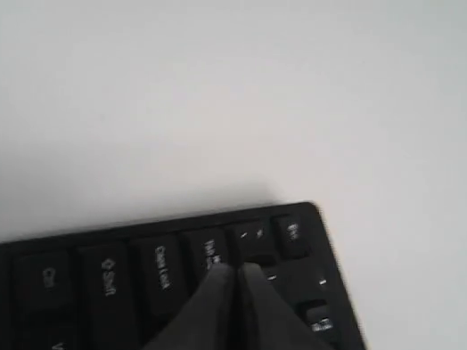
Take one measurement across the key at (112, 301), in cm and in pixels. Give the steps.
Actual size ≈ 1.5 cm
Edges: (87, 305), (133, 298)
Size in pixels = √((133 - 87)² + (305 - 298)²) = 47 px
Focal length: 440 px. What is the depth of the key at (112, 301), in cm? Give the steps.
Distance from the camera = focal length · actual size / size in pixels = 440 · 1.5 / 47 = 14.0 cm
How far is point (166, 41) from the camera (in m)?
0.23
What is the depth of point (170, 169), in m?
0.20
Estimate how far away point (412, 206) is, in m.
0.24
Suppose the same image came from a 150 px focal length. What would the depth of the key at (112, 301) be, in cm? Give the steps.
Distance from the camera = focal length · actual size / size in pixels = 150 · 1.5 / 47 = 4.8 cm
